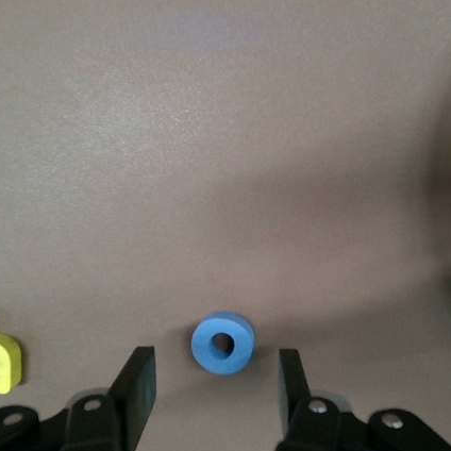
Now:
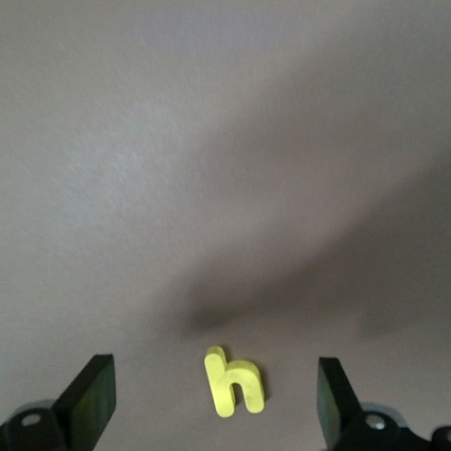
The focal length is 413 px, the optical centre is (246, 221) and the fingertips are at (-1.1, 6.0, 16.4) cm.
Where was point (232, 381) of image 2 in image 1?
out of view
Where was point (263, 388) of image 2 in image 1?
[19, 370]
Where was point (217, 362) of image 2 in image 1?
out of view
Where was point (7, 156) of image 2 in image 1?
out of view
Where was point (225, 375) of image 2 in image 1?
out of view
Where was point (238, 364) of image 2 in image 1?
out of view
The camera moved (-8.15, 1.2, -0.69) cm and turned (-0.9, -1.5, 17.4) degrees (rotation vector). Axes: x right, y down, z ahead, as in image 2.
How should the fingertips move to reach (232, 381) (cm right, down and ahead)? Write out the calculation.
Same point in image 1: out of view, so can't triangulate
Estimated depth ≈ 18.9 cm
Right of the camera = (x - centre x) * depth / focal length = (232 - 246) * 18.9 / 413 = -0.6 cm
Down from the camera = (y - centre y) * depth / focal length = (381 - 221) * 18.9 / 413 = 7.3 cm
From the fingertips = (right, down, depth) - fingertips = (-0.6, 7.3, 18.9) - (-1.1, 6.0, 16.4) = (0.5, 1.3, 2.5) cm
Between the fingers? no
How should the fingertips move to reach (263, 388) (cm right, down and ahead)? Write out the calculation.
Same point in image 1: (19, 370)
Lens distortion: small
Corrected for the turn = (19, 370) rotated by (0.9, 1.5, -17.4) degrees = (87, 419)
Shift in x = 87 - 263 = -176 px
Pixels from centre = 87 - 246 = -159 px
Depth = (focal length * move right - pixels from centre * move ahead) / shift = (413 * (-8.15) - (-159) * (-0.69)) / (-176) = (-3365.95 - 109.71) / (-176) = -3475.66 / (-176) = 19.7 cm
Right of the camera = (x - centre x) * depth / focal length = (263 - 246) * 19.7 / 413 = 0.8 cm
Down from the camera = (y - centre y) * depth / focal length = (388 - 221) * 19.7 / 413 = 8.0 cm
From the fingertips = (right, down, depth) - fingertips = (0.8, 8.0, 19.7) - (-1.1, 6.0, 16.4) = (1.9, 2.0, 3.3) cm
Between the fingers? no
